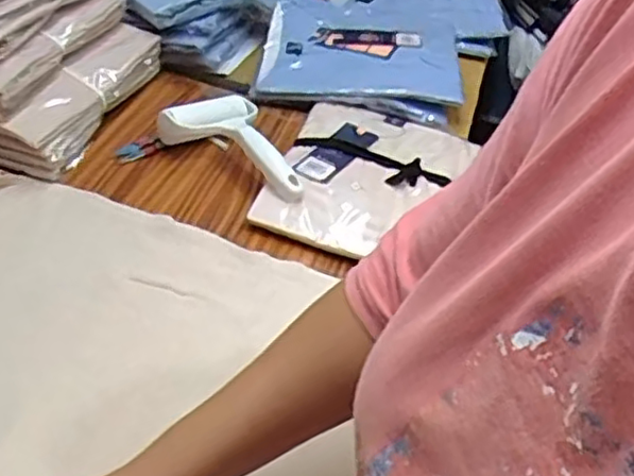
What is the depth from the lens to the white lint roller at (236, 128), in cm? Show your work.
Edge pixels: (157, 121), (302, 186)
Real size across the line of sight ≈ 17.8 cm
Size in the image = sqrt((302 - 157)^2 + (186 - 121)^2) = 159 px
Focal length ≈ 690 px
Depth = focal length * real size / size in the image = 690 * 17.8 / 159 = 77.2 cm
